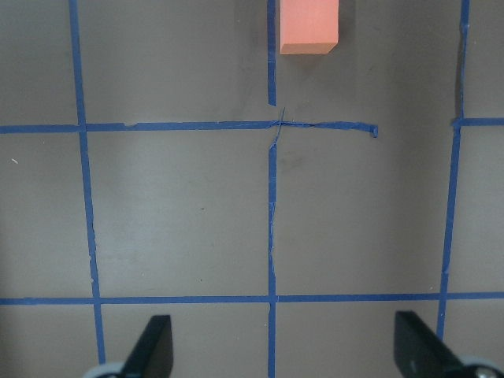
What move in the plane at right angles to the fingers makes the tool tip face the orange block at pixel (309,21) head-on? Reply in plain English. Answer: Centering the claw on the orange block at pixel (309,21) means moving it 4.7 centimeters to the right and 21.6 centimeters up.
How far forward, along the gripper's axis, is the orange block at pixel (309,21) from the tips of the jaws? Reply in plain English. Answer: Projected onto the approach axis, the distance from the fingertips to the orange block at pixel (309,21) comes to 25.0 centimeters.
